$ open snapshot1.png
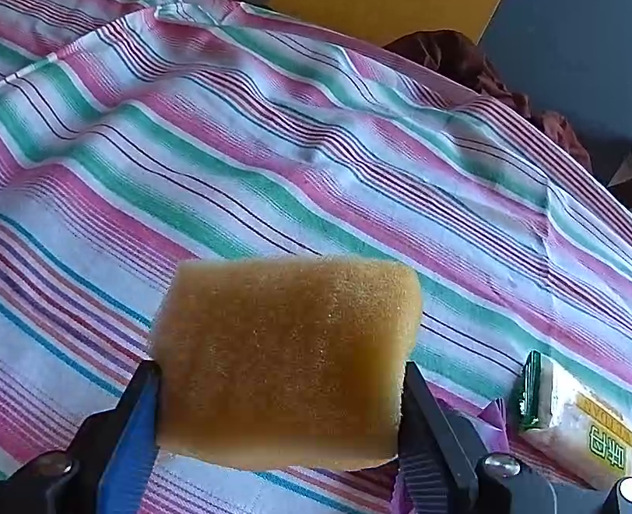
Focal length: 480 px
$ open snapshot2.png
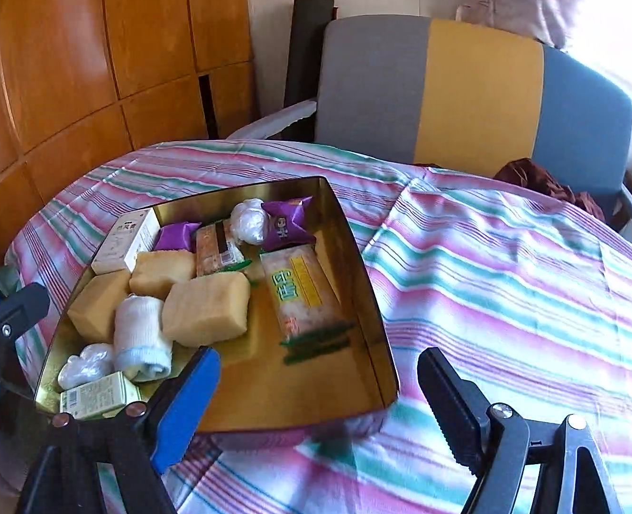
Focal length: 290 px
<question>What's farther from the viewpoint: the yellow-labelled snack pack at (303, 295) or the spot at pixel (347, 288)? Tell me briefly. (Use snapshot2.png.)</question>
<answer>Probably the spot at pixel (347, 288).</answer>
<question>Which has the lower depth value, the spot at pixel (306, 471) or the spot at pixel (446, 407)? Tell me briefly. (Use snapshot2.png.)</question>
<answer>The spot at pixel (446, 407).</answer>
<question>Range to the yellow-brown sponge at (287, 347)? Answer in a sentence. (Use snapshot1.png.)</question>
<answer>It's roughly 0.113 m from the lens.</answer>
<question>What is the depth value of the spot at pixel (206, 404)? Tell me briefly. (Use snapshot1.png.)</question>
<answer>0.107 m.</answer>
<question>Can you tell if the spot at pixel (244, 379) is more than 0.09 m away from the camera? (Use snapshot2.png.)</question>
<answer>yep</answer>
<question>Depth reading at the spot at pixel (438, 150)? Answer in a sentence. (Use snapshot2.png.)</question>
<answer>The depth is 0.844 m.</answer>
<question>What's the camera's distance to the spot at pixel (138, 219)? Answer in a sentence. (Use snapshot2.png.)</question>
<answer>The spot at pixel (138, 219) sits about 0.306 m away.</answer>
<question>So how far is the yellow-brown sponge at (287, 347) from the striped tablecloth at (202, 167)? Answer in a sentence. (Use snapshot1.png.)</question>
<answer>They're about 0.151 m apart.</answer>
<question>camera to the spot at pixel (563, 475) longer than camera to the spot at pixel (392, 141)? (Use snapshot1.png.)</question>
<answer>nope</answer>
